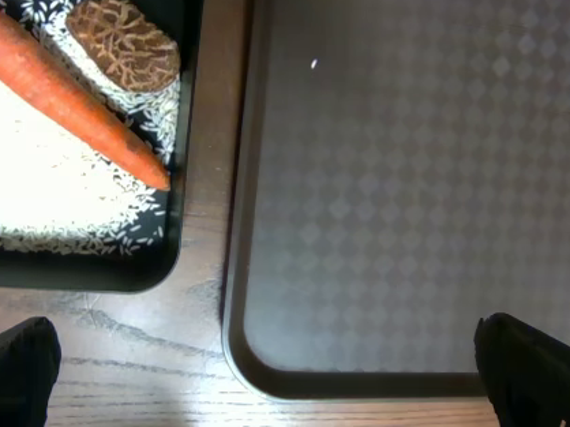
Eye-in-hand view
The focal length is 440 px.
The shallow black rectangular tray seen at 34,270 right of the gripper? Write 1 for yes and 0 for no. 0
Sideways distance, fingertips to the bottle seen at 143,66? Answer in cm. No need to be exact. no bottle in this image
